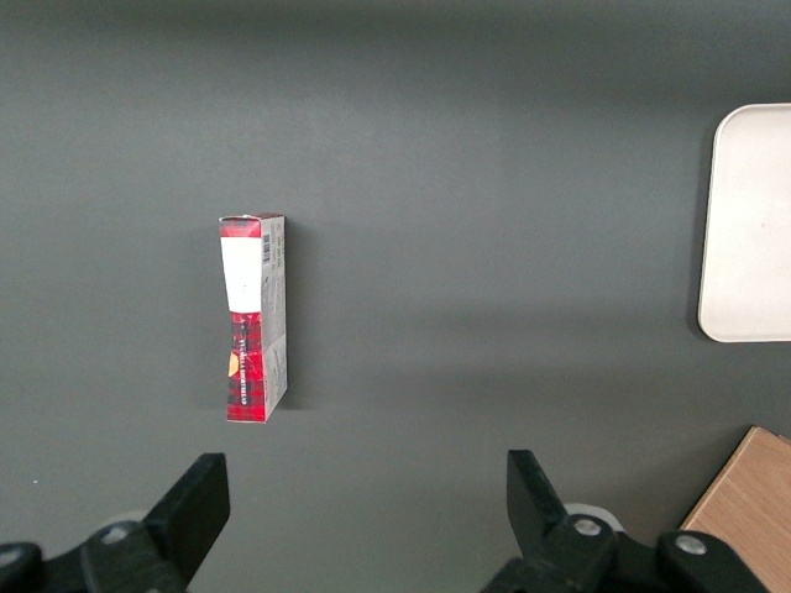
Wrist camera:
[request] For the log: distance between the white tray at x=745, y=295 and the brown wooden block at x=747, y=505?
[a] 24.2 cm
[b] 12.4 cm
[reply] [a]
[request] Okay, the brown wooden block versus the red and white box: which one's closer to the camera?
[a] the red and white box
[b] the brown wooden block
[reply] [a]
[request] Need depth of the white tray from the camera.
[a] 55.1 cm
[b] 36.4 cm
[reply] [a]
